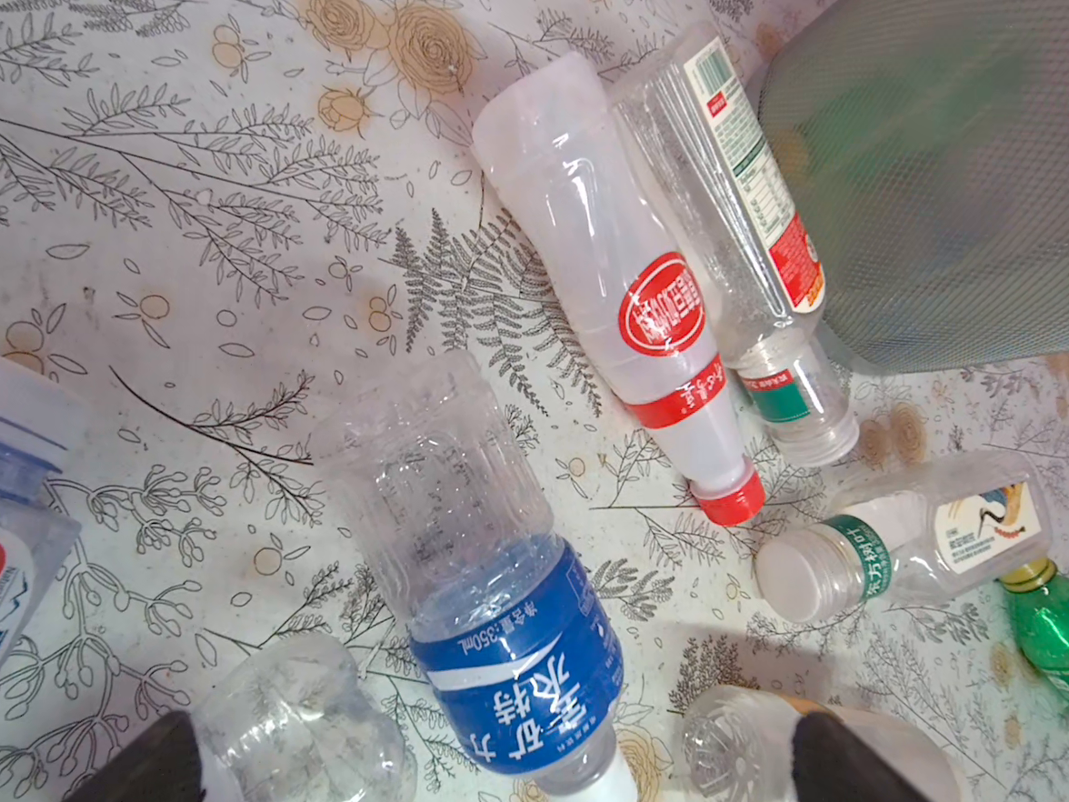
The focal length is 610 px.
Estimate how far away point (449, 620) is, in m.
0.19
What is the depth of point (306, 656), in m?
0.20
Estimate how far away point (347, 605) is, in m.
0.22
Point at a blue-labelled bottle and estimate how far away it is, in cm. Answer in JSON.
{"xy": [486, 590], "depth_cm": 18.6}
